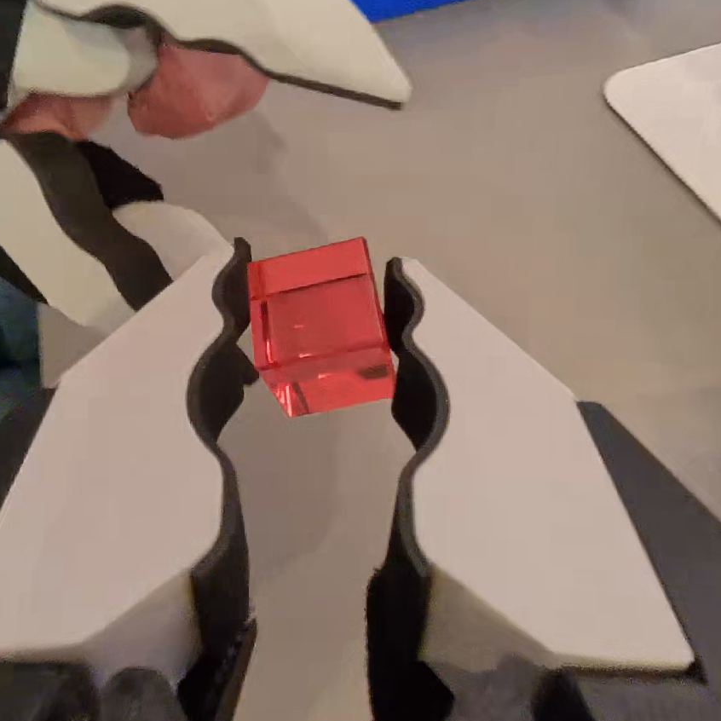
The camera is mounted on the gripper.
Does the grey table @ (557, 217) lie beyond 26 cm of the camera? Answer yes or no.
yes
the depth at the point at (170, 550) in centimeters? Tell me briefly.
7.2 cm.
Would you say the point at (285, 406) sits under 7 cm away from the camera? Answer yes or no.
no
